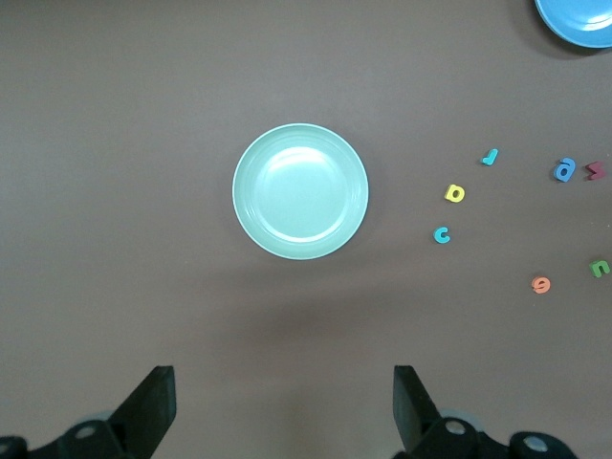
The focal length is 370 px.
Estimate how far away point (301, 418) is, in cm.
61.8
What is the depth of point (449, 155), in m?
0.555
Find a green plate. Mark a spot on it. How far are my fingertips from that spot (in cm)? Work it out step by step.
Where the fingertips would meet: pixel (285, 373), depth ≈ 16.4 cm
Green plate: pixel (300, 179), depth ≈ 55.5 cm
Ahead = object depth - fingertip depth = 55.5 - 16.4 = 39.1 cm
Right of the fingertips ≈ -0.2 cm
Down from the fingertips ≈ -14.4 cm
Straight-line distance = sqrt(ahead^2 + right^2 + down^2) = sqrt(39.1^2 + (-0.2)^2 + (-14.4)^2) = 41.7 cm
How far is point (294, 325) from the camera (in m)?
0.594
